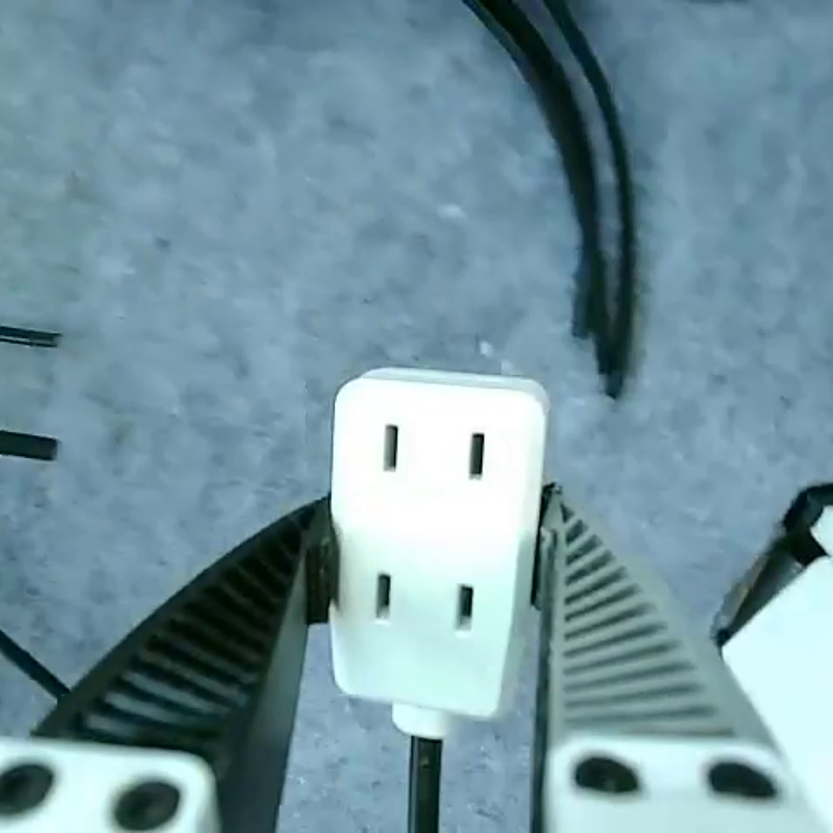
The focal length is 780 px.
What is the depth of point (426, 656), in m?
0.125
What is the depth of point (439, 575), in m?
0.122
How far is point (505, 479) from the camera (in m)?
0.117
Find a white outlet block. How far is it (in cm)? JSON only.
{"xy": [438, 432], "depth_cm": 11.7}
